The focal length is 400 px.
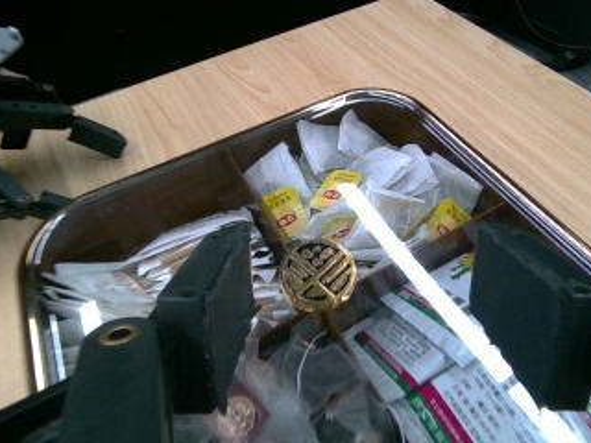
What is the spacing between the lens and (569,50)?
1348 mm

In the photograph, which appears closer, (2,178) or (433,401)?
(433,401)

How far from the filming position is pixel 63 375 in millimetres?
187

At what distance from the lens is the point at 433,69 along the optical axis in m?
0.390

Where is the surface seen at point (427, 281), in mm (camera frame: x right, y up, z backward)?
(74, -34, -219)

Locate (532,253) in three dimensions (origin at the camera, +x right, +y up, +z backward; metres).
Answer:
(0.048, -0.007, -0.078)

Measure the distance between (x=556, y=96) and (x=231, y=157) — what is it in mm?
302

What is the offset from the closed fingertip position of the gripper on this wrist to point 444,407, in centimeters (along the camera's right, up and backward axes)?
(4.5, -7.2, -5.3)

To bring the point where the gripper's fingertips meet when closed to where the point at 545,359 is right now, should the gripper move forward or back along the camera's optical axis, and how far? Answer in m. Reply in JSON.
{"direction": "back", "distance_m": 0.042}

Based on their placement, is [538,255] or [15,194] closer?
[538,255]

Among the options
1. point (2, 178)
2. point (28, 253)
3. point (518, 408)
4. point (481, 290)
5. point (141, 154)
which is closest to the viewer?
point (481, 290)

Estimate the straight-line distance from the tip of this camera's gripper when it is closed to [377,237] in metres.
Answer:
0.116

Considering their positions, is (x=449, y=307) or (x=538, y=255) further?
(x=449, y=307)

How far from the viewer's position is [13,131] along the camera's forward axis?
1.072ft

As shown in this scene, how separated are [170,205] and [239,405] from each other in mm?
146

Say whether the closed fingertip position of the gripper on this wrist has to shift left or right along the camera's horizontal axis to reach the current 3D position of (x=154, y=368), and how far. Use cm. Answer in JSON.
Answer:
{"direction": "left", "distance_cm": 3.8}

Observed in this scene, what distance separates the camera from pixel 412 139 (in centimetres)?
27.0

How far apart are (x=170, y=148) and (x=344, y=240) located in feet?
0.663

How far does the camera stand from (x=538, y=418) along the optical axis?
155mm

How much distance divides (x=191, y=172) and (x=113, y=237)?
0.065m

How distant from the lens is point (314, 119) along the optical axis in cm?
27.7

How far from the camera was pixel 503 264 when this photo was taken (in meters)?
0.082

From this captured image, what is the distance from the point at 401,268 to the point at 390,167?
0.066m

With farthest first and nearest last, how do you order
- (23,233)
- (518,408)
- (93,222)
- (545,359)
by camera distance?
(23,233)
(93,222)
(518,408)
(545,359)

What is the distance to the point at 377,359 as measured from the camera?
0.640 feet

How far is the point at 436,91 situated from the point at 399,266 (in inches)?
9.00

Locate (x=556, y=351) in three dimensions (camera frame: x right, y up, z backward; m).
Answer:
(0.046, -0.023, -0.066)
